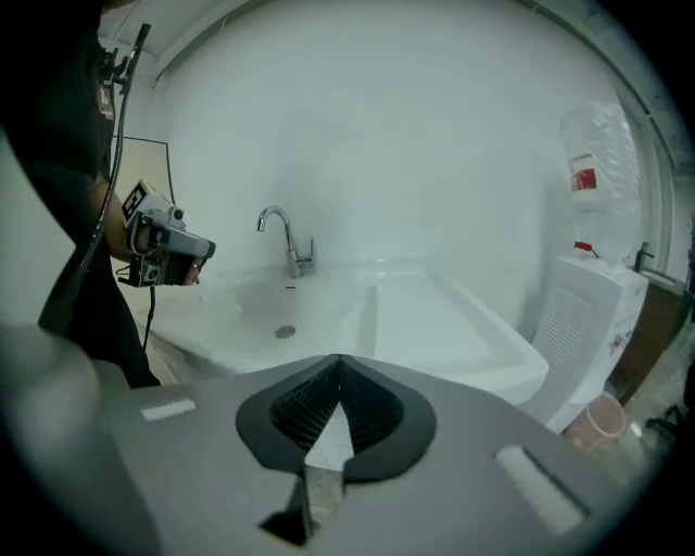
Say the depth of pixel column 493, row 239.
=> About 49.2 centimetres
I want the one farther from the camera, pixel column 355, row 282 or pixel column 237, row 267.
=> Pixel column 237, row 267
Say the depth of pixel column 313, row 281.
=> About 60.4 centimetres
